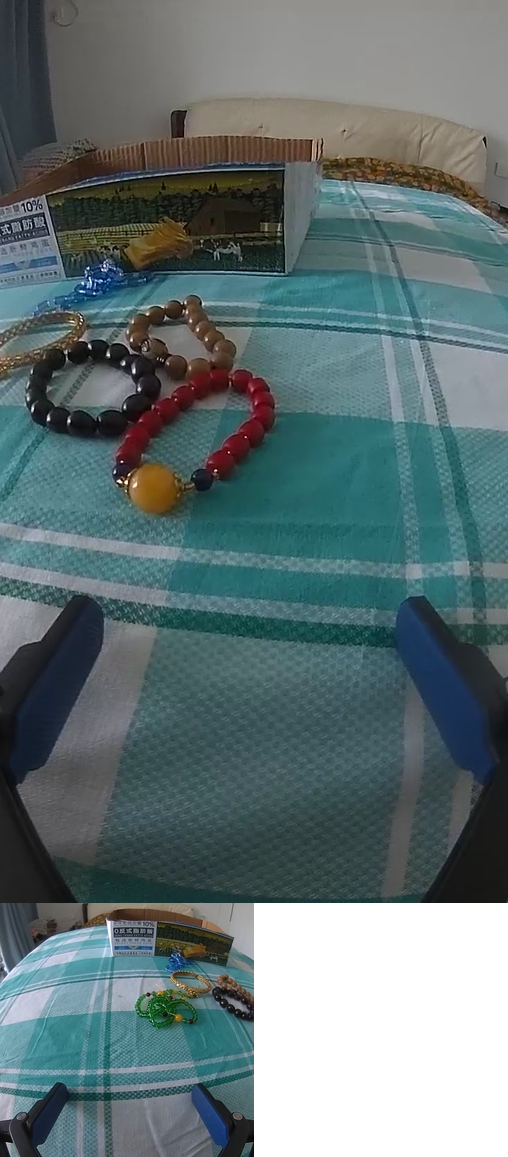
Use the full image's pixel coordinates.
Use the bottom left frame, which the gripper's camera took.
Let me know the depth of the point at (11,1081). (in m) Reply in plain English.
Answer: Around 0.107 m.
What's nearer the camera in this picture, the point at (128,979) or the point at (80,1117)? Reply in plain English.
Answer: the point at (80,1117)
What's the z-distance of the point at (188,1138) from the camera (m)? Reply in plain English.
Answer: It's about 0.079 m away.
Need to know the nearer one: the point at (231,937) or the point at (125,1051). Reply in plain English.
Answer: The point at (125,1051) is in front.
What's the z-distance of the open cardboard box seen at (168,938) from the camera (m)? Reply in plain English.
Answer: Maybe 0.242 m.
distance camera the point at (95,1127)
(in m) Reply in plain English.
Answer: Maybe 0.088 m.
